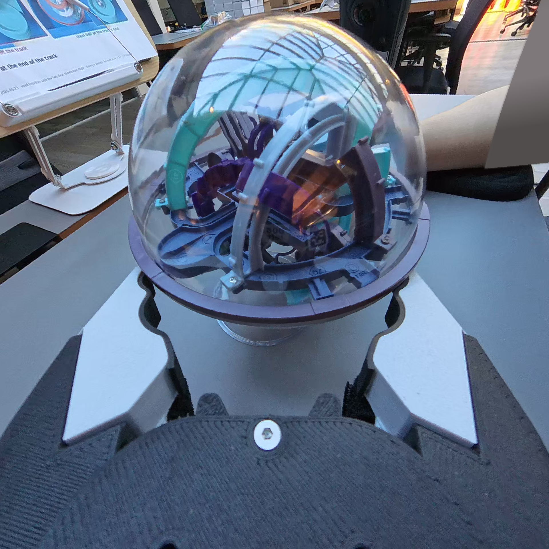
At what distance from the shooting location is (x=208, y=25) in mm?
2157

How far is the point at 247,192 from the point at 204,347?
170 millimetres

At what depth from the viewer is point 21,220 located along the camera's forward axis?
37.6 cm

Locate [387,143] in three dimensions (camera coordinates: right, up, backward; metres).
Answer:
(0.046, 0.053, -0.094)

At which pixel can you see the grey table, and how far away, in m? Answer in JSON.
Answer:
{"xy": [59, 282], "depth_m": 0.281}

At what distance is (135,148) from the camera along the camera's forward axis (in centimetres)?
10.3

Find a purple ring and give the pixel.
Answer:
(237, 309)

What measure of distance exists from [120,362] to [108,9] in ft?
1.74

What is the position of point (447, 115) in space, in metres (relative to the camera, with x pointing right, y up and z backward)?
(0.224, 0.206, -0.298)

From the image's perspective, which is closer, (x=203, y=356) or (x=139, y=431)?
(x=139, y=431)

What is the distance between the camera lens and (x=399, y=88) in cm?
9.9

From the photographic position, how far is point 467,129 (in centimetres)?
28.5

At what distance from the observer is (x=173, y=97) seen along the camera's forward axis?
0.09 meters

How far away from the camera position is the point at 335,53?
3.65 inches

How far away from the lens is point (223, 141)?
0.290ft

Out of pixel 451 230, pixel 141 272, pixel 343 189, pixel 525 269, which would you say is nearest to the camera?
pixel 343 189

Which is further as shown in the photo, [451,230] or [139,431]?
[451,230]

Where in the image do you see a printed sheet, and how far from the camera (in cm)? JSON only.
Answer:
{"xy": [68, 44], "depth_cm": 30.3}

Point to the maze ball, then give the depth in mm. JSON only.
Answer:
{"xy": [276, 148], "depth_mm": 83}

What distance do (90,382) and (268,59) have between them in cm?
12.5

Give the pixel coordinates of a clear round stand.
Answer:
[261, 335]

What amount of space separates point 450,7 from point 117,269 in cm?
180.0
